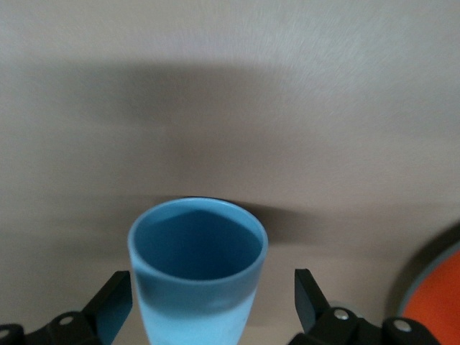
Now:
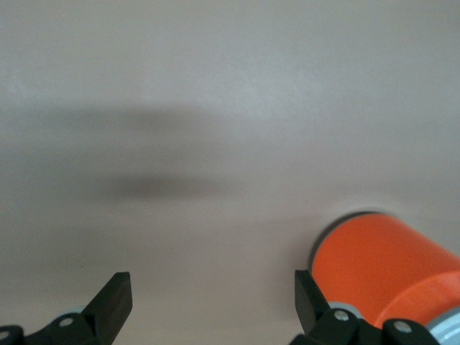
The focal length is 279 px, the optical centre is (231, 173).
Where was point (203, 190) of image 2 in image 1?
[160, 125]
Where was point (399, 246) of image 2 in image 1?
out of view
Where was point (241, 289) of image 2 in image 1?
[245, 332]
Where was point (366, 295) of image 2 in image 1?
out of view
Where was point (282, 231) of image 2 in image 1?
[344, 231]
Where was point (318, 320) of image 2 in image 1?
on the gripper
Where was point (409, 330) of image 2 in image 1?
on the gripper
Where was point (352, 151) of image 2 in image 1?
out of view
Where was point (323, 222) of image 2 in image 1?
[443, 216]
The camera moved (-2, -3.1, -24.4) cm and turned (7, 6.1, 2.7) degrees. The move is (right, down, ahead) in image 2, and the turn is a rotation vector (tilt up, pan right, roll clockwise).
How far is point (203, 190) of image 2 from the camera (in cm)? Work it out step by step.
Same point in image 1: (160, 125)
Lens distortion: small
Corrected for the turn = (160, 125) rotated by (-7, -6.1, -2.7) degrees = (127, 163)
Parallax in x = 127 − 203 = -76 px
Pixels from centre = 127 − 231 = -104 px
Depth = (focal length × move right − pixels from centre × move ahead) ÷ parallax = (279 × (-2) − (-104) × (-24.4)) ÷ (-76) = (-558 − 2537.6) ÷ (-76) = -3095.6 ÷ (-76) = 40.7 cm
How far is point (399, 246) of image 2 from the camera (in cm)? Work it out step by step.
Same point in image 1: out of view, so can't triangulate
Estimated depth ≈ 34.2 cm
